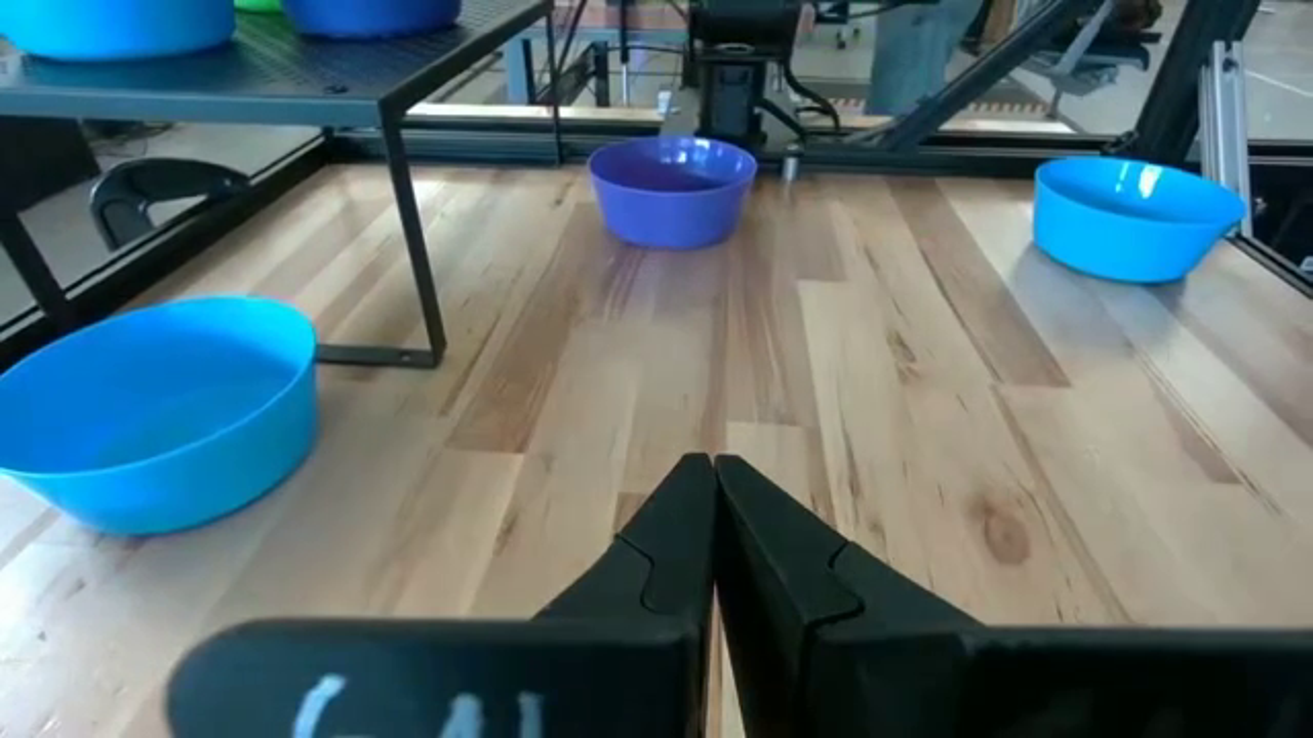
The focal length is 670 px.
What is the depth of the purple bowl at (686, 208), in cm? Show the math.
Physical size ~ 9.9 cm
Edge pixels: (598, 193), (745, 193)
Apparent size = 745 - 598 = 147 px
Depth = focal length * physical size / apparent size = 670 * 9.9 / 147 = 45.1 cm
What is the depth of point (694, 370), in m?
0.347
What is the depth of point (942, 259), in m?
0.449
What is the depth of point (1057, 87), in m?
2.853
